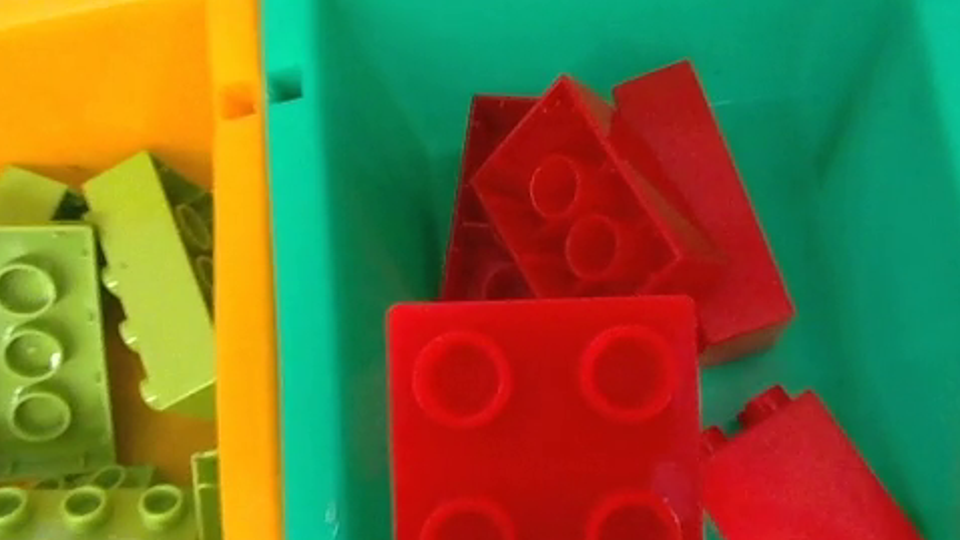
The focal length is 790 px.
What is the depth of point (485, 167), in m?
0.17
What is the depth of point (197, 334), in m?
0.18
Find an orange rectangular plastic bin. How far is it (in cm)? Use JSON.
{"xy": [63, 75], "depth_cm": 15.8}
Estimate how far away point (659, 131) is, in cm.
17.4
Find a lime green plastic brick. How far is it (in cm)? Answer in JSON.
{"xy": [17, 290], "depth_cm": 18.5}
